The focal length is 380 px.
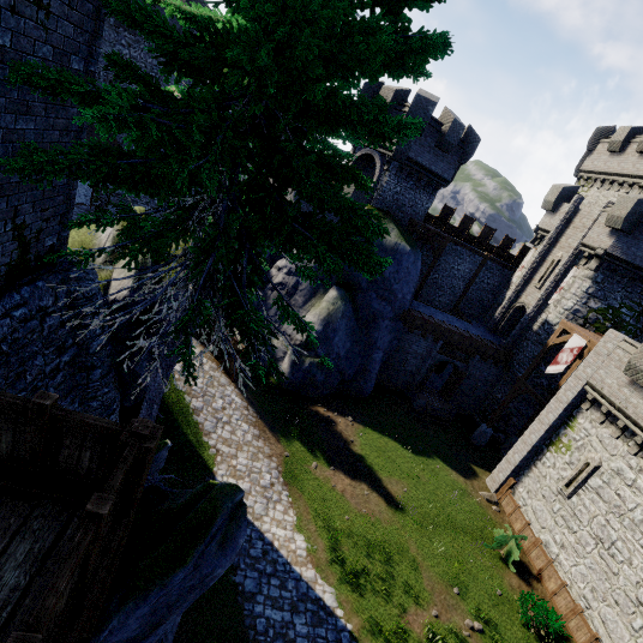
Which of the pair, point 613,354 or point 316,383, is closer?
point 613,354

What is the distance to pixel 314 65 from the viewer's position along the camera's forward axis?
4230 mm

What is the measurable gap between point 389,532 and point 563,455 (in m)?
9.91

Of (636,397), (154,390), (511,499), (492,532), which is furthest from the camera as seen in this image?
(511,499)

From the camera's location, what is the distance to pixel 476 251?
101 ft

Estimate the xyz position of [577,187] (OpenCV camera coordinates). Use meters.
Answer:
(18.56, -9.61, 27.44)

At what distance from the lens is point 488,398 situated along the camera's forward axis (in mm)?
28090

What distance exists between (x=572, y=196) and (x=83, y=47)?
102 ft

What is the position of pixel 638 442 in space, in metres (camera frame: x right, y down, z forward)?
(13.09, 4.99, 15.24)

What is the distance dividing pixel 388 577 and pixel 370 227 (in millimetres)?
14372

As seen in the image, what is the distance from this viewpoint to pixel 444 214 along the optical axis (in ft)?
100.0

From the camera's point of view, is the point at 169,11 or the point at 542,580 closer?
the point at 169,11

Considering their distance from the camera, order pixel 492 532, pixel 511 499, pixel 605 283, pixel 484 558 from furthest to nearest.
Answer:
1. pixel 605 283
2. pixel 511 499
3. pixel 492 532
4. pixel 484 558

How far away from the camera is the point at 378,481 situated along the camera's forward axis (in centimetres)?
1850

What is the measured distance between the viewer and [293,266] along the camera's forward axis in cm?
2363

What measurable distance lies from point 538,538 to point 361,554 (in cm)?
964

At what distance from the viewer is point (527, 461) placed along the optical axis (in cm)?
2029

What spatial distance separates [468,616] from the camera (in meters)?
14.1

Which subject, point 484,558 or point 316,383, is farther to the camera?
point 316,383

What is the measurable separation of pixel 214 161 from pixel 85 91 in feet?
6.04

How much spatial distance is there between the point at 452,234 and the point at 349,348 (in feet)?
48.8

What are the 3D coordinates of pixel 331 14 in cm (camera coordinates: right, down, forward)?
(10, -286, 367)

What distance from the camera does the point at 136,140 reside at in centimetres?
423
